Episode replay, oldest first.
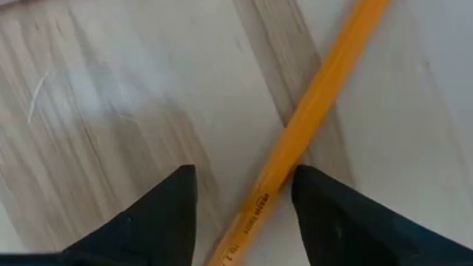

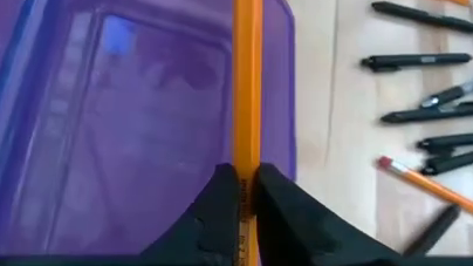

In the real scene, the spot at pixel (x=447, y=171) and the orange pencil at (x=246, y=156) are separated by 271 millimetres, point to point.
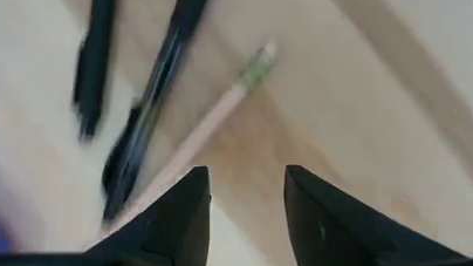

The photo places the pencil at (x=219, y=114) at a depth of 162 millimetres.
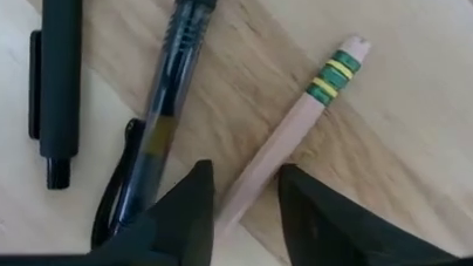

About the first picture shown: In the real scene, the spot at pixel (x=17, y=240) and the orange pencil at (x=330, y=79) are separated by 102 millimetres, point to point.
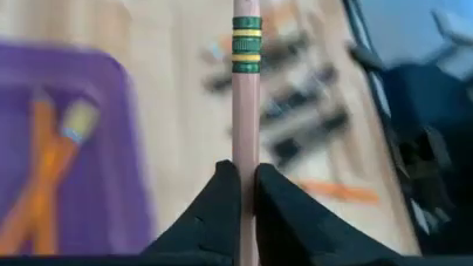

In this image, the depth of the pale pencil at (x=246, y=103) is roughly 98 millimetres.
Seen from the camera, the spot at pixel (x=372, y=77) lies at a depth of 513 millimetres.
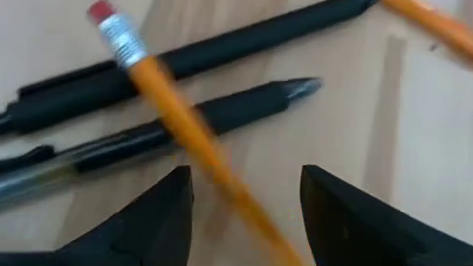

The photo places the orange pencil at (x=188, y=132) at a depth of 114 millimetres.
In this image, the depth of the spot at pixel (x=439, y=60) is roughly 159 millimetres.
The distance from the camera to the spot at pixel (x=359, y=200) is 84 millimetres.
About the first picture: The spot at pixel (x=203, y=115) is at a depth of 104 millimetres.
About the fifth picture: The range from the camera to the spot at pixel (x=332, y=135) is 415 millimetres.
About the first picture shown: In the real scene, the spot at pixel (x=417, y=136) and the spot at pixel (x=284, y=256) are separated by 49 millimetres, point to point.
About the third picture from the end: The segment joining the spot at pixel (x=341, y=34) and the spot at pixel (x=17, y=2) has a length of 81 millimetres.
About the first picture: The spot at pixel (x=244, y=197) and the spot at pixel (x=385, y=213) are 41 millimetres apart.
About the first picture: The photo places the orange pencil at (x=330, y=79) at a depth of 98 millimetres.
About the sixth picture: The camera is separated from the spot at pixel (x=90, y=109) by 111 millimetres.
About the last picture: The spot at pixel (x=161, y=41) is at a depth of 124 millimetres.
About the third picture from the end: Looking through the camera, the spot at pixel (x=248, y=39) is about 96 millimetres away.
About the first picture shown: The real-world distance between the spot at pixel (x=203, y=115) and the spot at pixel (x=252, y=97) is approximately 14 millimetres.
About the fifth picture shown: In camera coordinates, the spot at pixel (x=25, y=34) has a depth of 257 millimetres.
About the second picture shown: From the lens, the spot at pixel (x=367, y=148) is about 284 millimetres away.
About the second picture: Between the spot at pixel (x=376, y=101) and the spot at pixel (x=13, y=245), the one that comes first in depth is the spot at pixel (x=13, y=245).
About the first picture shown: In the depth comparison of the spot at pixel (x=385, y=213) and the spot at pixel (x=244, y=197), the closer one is the spot at pixel (x=385, y=213).
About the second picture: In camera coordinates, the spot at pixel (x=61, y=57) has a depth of 201 millimetres.
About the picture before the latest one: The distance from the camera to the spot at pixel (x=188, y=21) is 354 millimetres.
